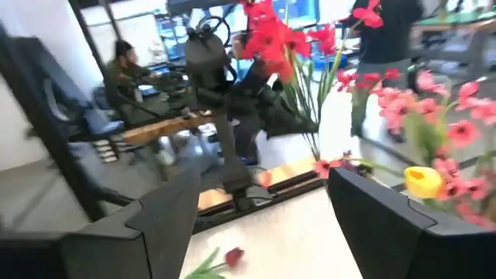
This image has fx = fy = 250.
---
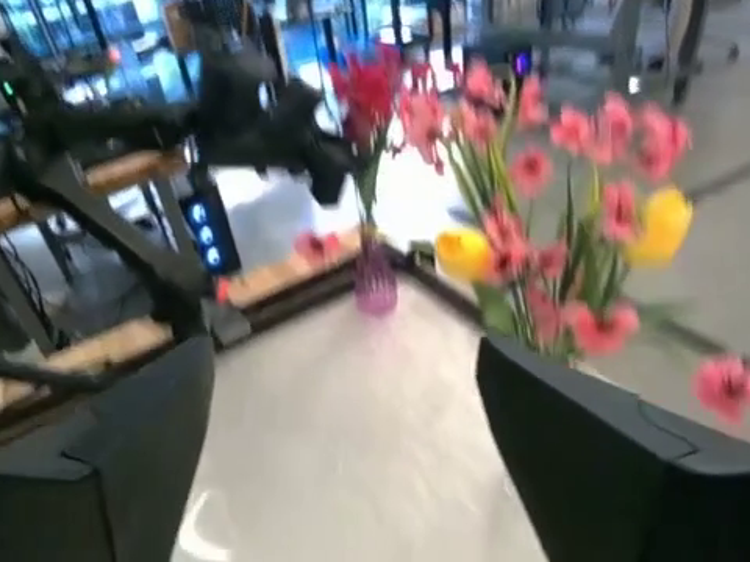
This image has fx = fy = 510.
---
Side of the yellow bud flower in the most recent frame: right.
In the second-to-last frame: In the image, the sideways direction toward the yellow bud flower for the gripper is right.
